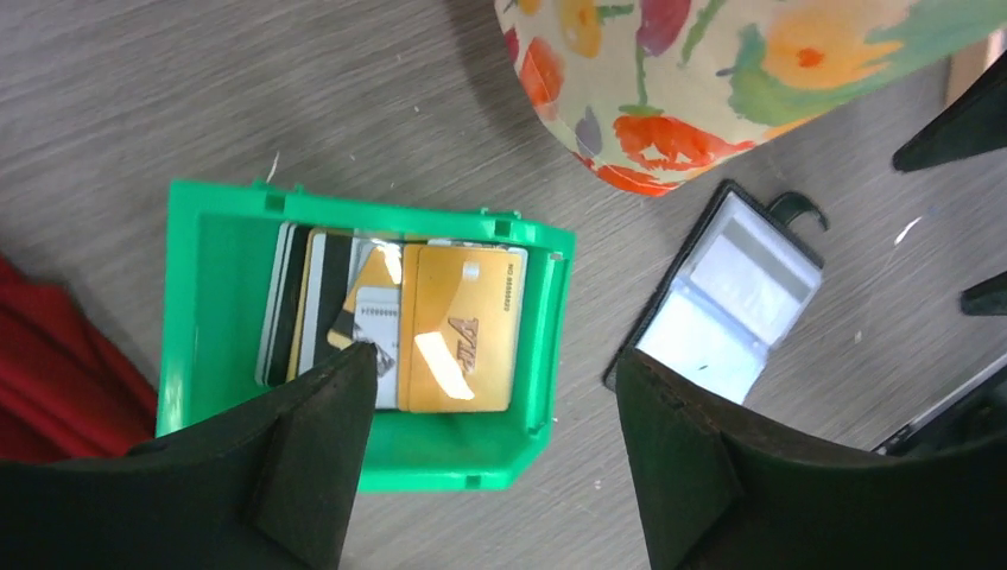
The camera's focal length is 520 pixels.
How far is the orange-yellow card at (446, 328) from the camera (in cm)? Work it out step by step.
Actual size: about 6.1 cm
Opposite edges: (400, 327), (517, 332)
Apparent size = sqrt((517 - 400)^2 + (332 - 327)^2) = 117 px
Depth = focal length * actual size / apparent size = 520 * 6.1 / 117 = 27.1 cm
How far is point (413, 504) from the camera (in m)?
0.30
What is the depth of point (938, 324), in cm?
41.2
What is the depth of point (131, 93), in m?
0.24
